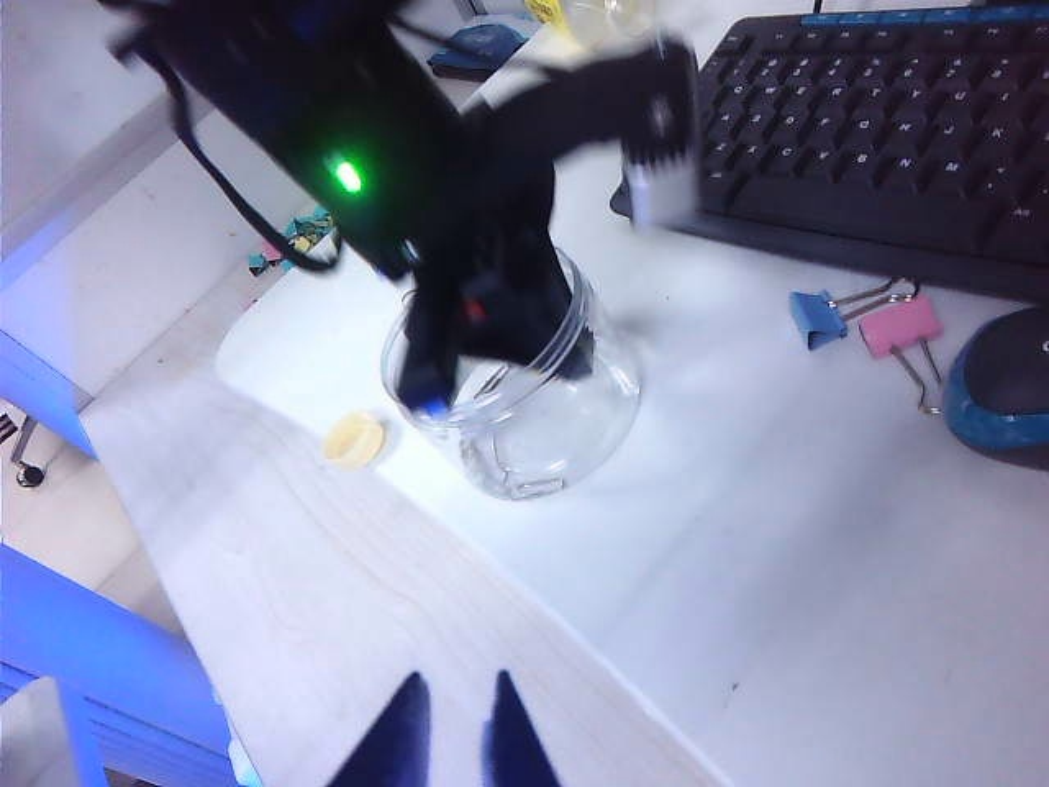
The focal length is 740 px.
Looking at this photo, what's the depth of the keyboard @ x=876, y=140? around 333 mm
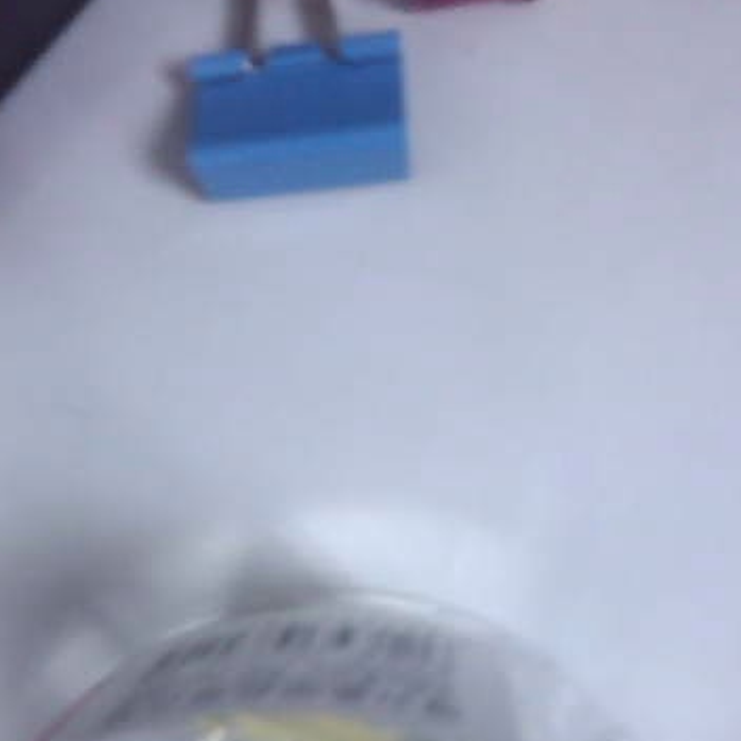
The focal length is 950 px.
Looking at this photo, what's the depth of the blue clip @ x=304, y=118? around 111 mm
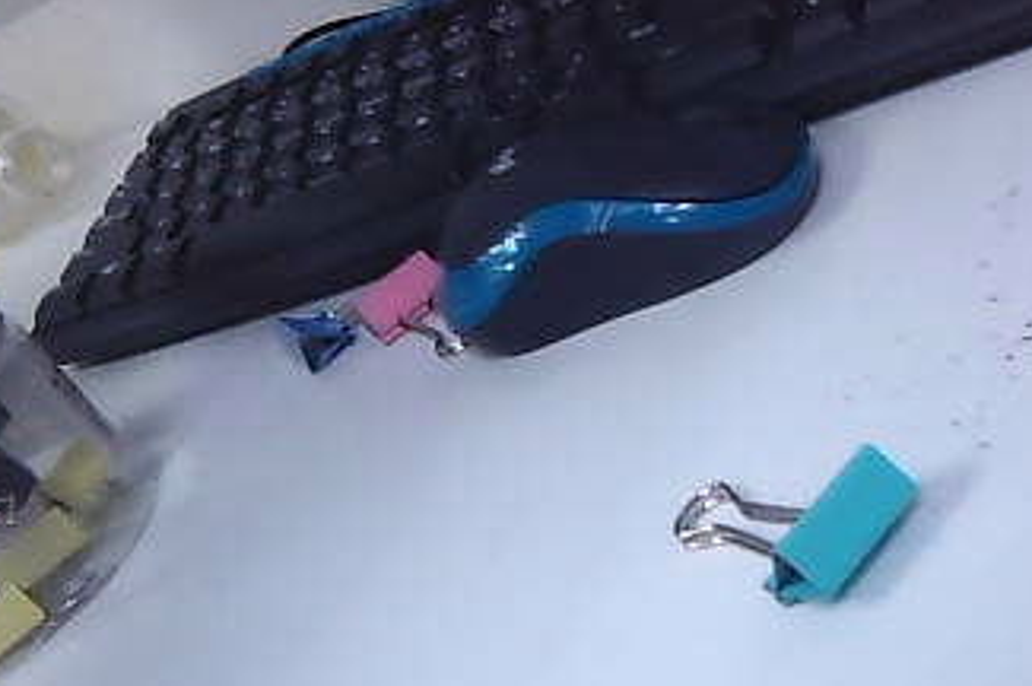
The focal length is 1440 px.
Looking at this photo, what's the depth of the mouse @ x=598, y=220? around 326 mm
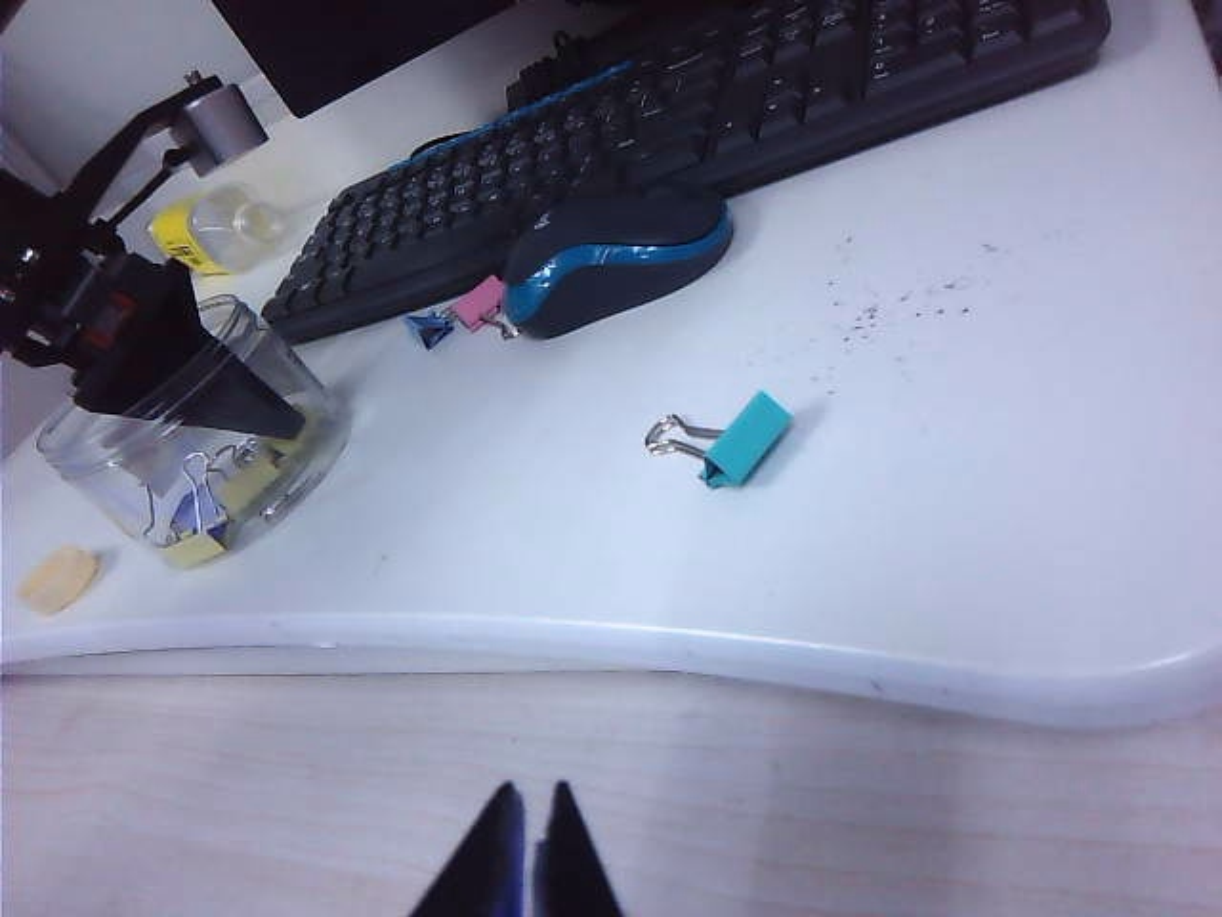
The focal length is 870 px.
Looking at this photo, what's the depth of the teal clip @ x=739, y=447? around 231 mm
